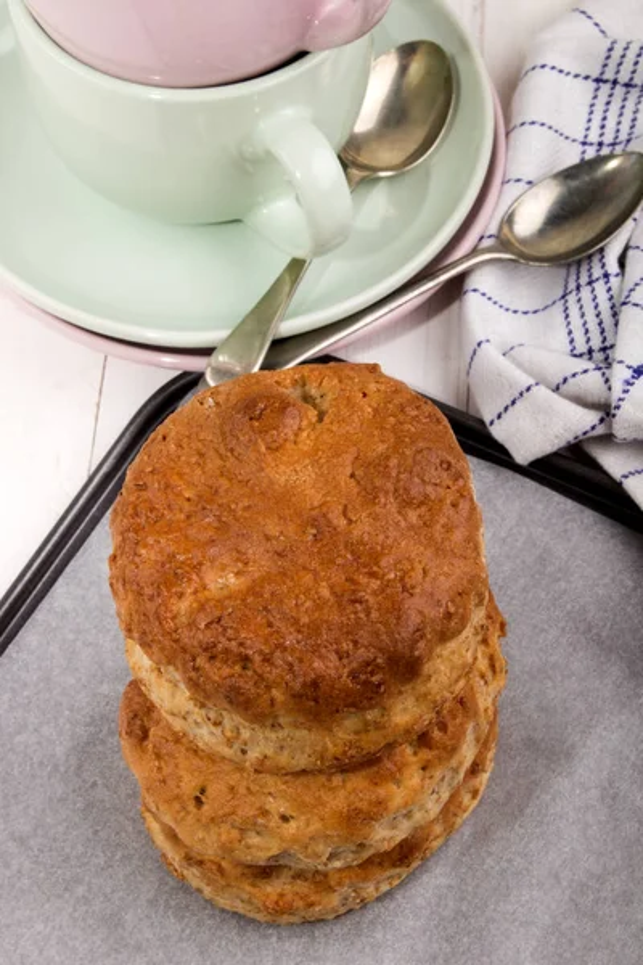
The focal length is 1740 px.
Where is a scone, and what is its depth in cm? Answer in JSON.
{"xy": [301, 566], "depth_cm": 35.0}
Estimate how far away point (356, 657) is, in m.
0.343
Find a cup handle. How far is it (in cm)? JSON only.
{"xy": [312, 190], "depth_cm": 41.4}
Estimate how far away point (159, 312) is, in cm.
45.3
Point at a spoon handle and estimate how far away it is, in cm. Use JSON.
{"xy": [375, 312], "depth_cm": 45.2}
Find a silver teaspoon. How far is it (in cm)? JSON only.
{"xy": [365, 156], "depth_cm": 47.5}
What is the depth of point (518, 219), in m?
0.467
